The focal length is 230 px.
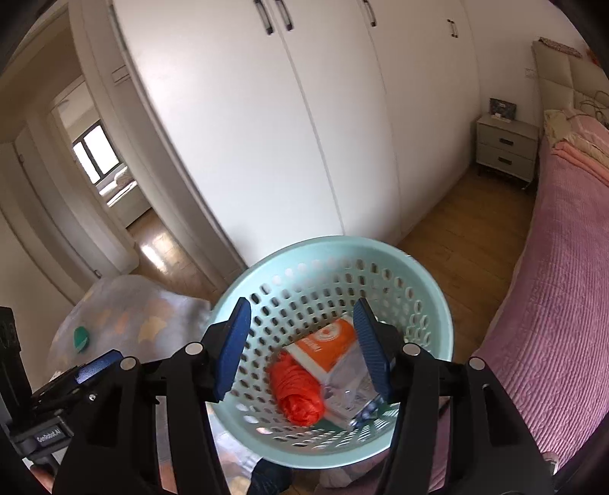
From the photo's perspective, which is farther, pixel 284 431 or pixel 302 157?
pixel 302 157

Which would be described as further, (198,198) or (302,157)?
(302,157)

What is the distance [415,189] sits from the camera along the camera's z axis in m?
1.041

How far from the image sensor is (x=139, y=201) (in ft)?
9.936

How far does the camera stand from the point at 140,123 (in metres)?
0.725

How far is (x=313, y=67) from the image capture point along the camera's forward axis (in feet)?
1.641

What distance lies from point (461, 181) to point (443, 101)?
66.7 centimetres

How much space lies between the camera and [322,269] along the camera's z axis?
32.7cm

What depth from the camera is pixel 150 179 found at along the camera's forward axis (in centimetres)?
86.6

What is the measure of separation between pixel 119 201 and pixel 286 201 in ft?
11.815

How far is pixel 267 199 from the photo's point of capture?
1.981 feet

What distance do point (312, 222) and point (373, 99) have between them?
19.09 inches

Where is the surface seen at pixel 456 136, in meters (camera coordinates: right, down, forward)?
(0.961, -0.697, 1.119)

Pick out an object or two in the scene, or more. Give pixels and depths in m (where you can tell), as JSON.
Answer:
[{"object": "orange-and-white package", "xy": [327, 348], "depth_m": 0.336}, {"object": "pink bed", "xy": [563, 289]}, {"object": "crumpled orange bag", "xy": [298, 395], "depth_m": 0.270}]

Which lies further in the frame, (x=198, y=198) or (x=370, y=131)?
(x=370, y=131)

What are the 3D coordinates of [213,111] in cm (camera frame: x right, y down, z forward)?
(-19.5, -29.3, 42.0)

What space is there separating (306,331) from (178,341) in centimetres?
20.9

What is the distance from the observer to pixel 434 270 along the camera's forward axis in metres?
0.976
